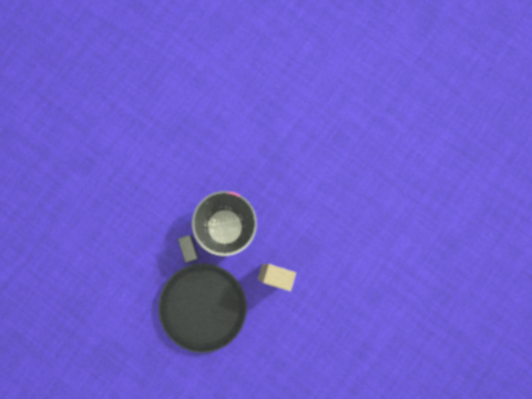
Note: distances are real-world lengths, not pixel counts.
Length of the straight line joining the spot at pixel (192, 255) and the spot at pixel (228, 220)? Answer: Approximately 7.4 centimeters
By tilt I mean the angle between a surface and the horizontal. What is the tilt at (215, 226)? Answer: Approximately 1°
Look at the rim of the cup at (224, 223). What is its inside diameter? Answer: Approximately 5.6 centimeters
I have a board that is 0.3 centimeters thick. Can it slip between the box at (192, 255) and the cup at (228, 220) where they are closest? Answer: Yep
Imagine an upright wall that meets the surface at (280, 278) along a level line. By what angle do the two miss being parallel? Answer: Approximately 90°
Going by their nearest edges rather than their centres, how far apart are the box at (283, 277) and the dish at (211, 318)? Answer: Approximately 1.8 centimeters
